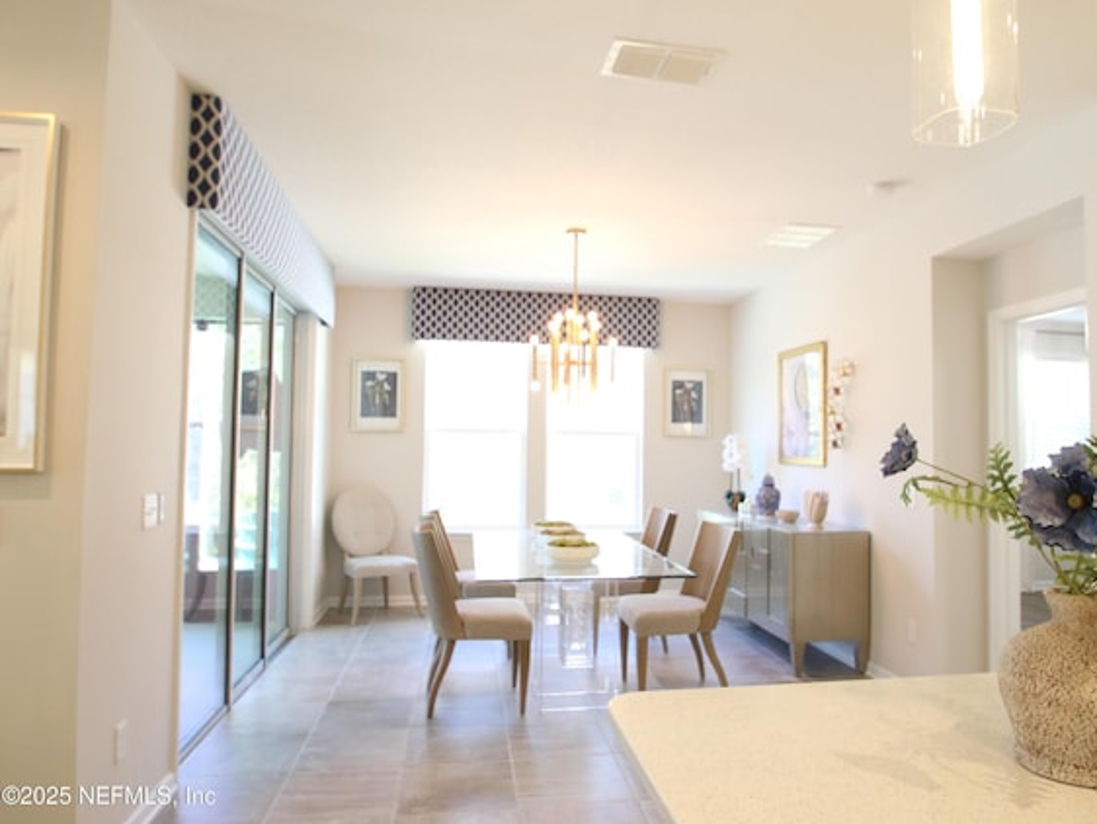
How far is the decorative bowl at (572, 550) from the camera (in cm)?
411.1
